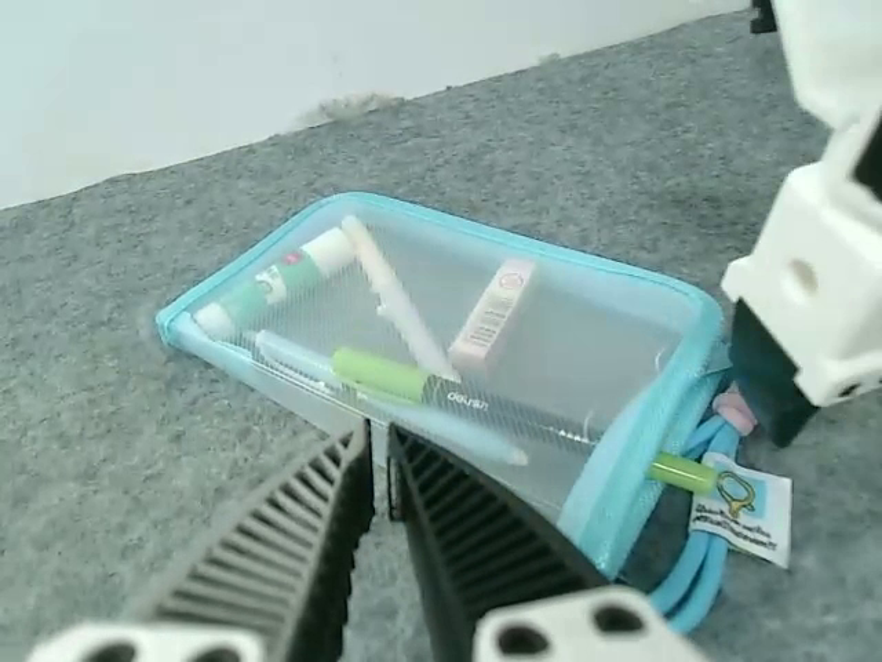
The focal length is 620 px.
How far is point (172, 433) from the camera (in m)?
0.267
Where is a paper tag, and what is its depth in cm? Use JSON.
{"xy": [737, 504], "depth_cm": 20.6}
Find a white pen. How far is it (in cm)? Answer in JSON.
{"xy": [393, 295], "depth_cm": 30.2}
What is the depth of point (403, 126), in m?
0.423
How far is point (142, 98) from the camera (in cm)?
40.4
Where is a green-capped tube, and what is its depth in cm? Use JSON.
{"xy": [283, 283], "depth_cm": 31.4}
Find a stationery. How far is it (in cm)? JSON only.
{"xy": [415, 377], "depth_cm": 26.4}
